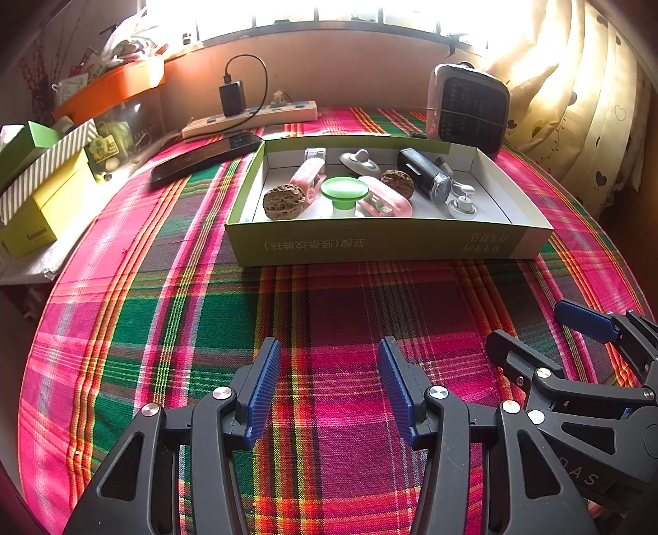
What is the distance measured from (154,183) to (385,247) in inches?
11.12

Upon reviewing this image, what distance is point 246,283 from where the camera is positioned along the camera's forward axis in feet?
0.506

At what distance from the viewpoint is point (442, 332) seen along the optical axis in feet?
0.430

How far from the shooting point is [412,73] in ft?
1.338

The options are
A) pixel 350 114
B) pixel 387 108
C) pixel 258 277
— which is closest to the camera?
pixel 258 277

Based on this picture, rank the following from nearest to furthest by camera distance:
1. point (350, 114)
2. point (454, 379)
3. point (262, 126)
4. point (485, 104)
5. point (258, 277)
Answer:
point (454, 379), point (258, 277), point (485, 104), point (262, 126), point (350, 114)

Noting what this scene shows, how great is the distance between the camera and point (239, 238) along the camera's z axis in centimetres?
14.0

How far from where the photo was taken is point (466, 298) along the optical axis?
14.4 centimetres

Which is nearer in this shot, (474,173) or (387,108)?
(474,173)

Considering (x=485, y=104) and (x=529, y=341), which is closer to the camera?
(x=529, y=341)

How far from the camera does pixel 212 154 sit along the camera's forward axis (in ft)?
0.893

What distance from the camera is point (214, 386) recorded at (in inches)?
4.44

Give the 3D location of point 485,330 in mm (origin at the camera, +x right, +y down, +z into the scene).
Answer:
(94, 31, 130)

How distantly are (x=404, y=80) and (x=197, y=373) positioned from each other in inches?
25.01

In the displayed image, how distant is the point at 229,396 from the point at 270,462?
0.048 metres

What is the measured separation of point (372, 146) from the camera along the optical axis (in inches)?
9.21

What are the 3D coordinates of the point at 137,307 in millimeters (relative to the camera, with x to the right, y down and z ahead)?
(-136, 20, 142)

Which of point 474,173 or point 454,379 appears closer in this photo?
point 454,379

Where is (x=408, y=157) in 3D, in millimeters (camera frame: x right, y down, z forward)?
(77, -117, 214)

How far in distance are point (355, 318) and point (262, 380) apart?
0.225 ft

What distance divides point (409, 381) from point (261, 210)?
17.1cm

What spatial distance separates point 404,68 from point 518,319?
0.569 meters

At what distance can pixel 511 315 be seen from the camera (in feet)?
0.443
